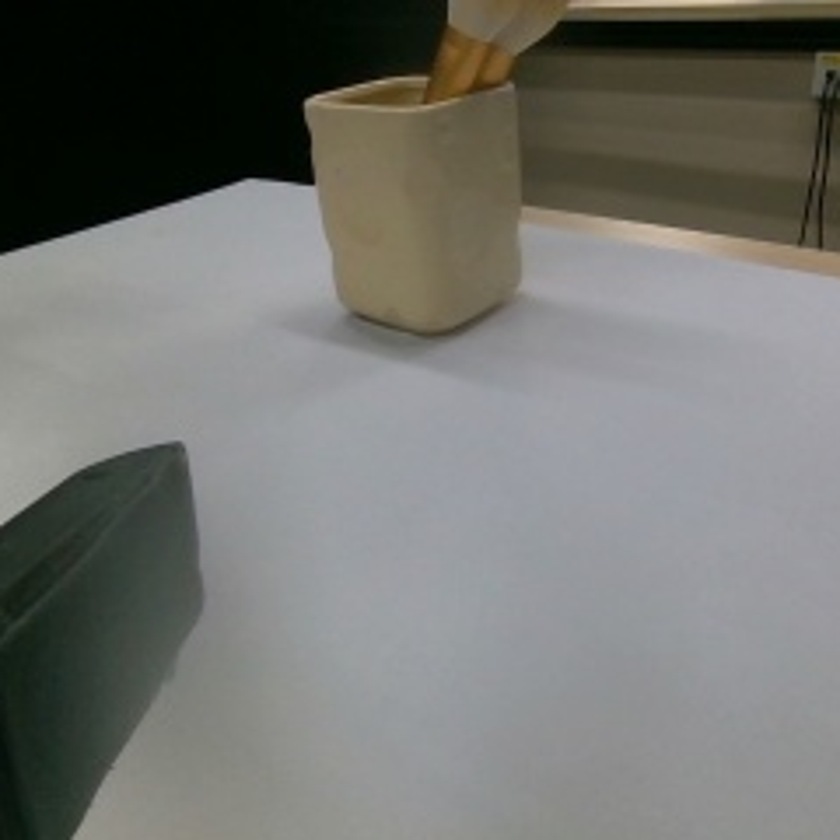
Query: From the cream square cup @ (418, 169), in which camera directions and by how much does the large makeup brush @ (467, 54) lie? Left/right, up/down, forward/back please.
A. left: 2.1 cm / down: 5.7 cm / forward: 1.3 cm
B. right: 2.1 cm / up: 5.7 cm / forward: 1.3 cm
C. right: 2.1 cm / down: 5.7 cm / forward: 1.3 cm
D. left: 2.1 cm / up: 5.7 cm / forward: 1.3 cm
Result: B.
Query: Is the cream square cup too wide for the fingers, given they open to 4.3 cm?
A. No
B. Yes
Result: B.
